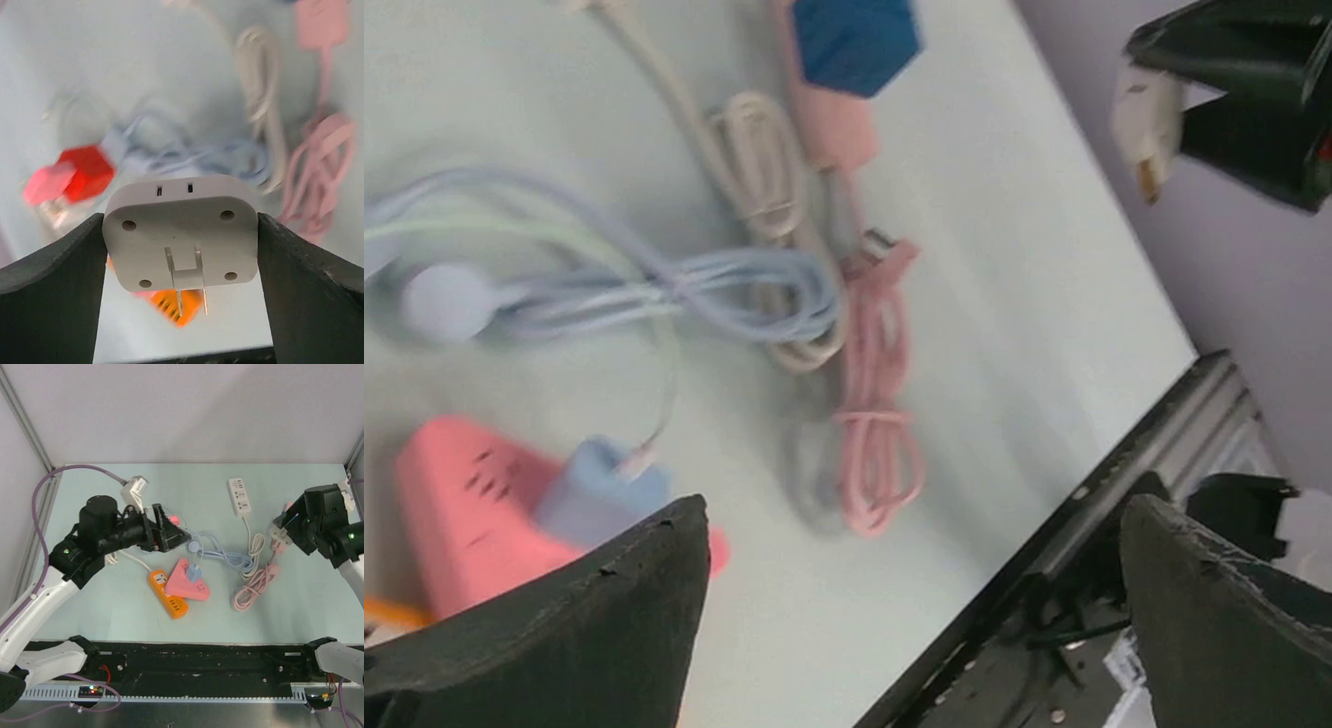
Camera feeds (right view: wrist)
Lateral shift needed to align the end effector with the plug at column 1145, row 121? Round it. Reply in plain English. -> Around 4 in right.
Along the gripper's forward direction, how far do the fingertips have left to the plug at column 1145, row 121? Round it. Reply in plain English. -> Approximately 9 in.
